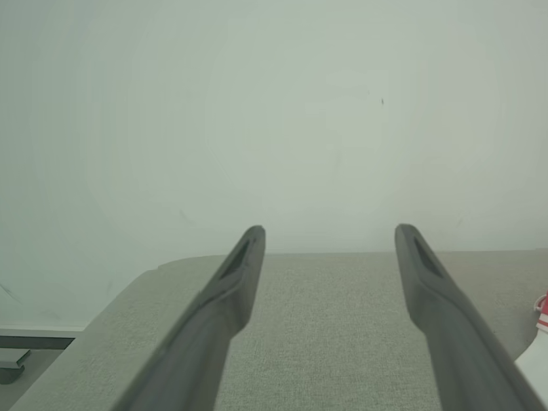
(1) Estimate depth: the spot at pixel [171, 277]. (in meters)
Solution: ~0.516 meters.
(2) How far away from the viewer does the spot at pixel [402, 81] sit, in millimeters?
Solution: ~574 millimeters.
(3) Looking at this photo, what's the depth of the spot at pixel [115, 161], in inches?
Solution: ~27.3 inches.
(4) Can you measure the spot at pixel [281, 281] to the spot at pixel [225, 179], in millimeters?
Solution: ~298 millimeters.
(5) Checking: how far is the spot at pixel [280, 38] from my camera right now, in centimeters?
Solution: ~59.0 centimeters.
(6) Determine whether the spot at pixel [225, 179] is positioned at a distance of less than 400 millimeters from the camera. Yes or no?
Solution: No.
